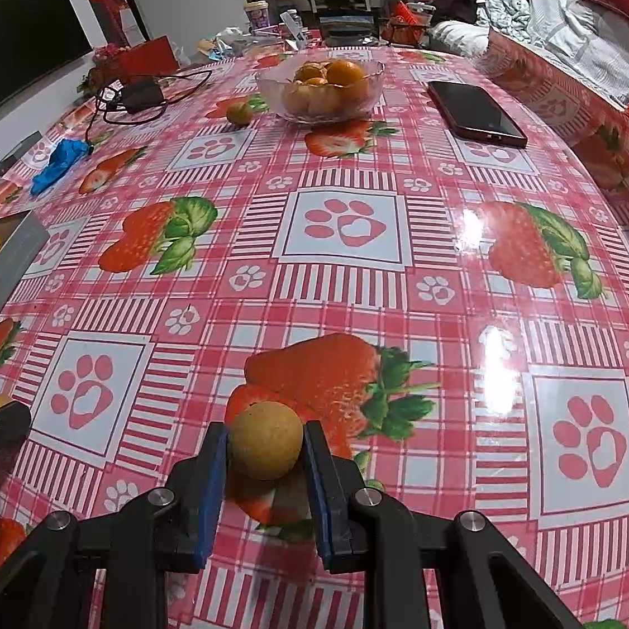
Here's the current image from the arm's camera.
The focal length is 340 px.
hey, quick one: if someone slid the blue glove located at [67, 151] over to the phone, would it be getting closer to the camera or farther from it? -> closer
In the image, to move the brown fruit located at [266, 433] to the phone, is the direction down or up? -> up
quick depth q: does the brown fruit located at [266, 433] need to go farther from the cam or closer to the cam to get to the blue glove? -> farther
